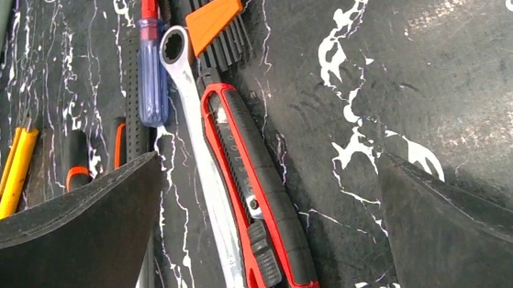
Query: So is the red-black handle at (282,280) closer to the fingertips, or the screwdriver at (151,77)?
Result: the red-black handle
